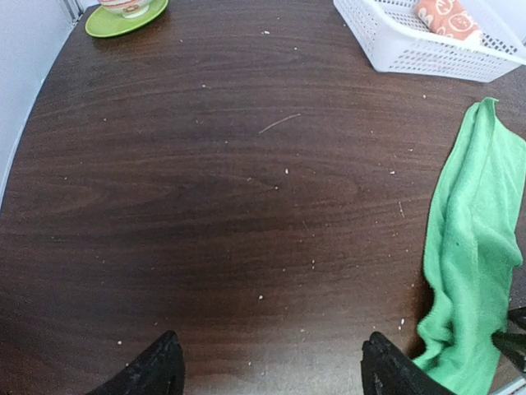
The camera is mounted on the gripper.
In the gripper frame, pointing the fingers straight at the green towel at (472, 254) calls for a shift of 0.204 meters to the right and 0.053 meters down.
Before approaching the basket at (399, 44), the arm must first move 0.153 meters to the right and 0.152 meters up.
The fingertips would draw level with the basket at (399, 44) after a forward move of 0.266 meters.
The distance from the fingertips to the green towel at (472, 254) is 0.246 meters.
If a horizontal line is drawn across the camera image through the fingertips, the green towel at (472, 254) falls above it.
